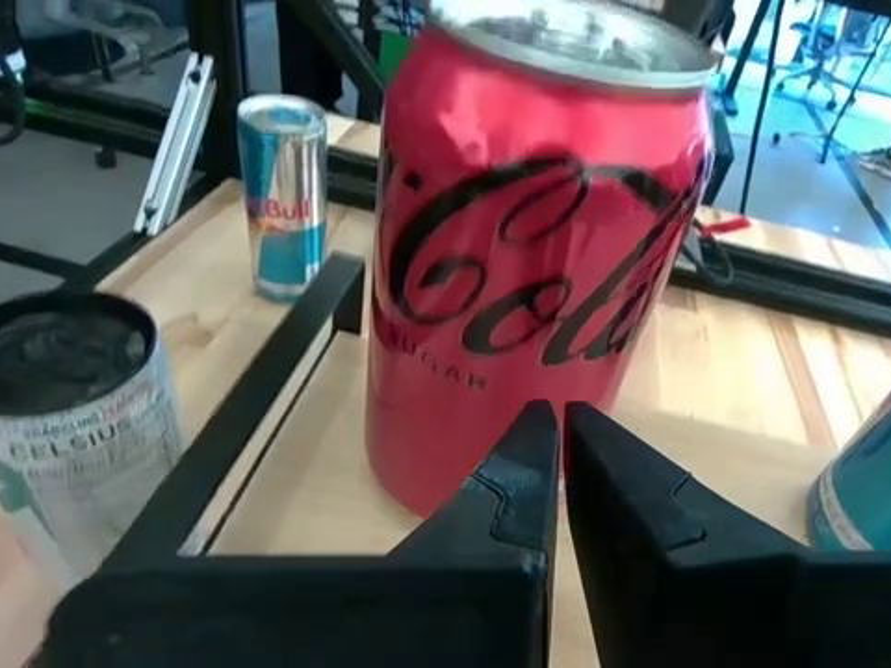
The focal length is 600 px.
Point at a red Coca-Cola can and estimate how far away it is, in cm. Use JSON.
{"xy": [537, 244], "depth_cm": 10.5}
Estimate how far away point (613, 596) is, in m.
0.075
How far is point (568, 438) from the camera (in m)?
0.094
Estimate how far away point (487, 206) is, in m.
0.103
